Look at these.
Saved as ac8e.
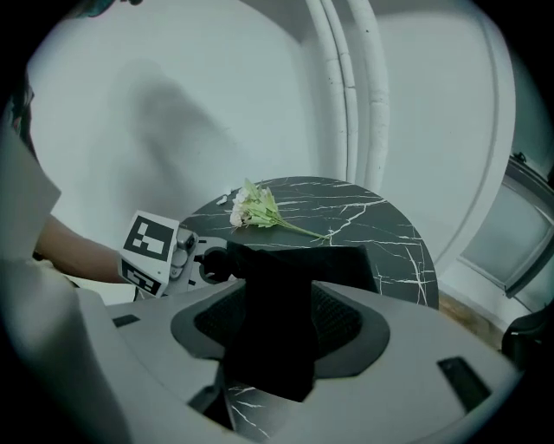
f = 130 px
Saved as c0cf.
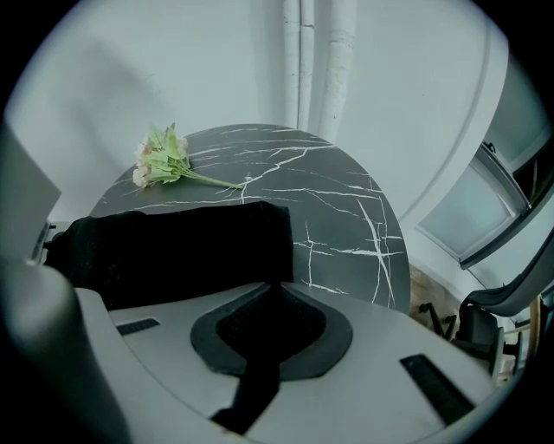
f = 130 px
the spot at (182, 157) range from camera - 20.9 centimetres
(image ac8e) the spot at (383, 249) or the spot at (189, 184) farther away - The spot at (189, 184)
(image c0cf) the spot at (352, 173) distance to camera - 20.6 centimetres
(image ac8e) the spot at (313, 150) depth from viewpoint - 85.7 centimetres
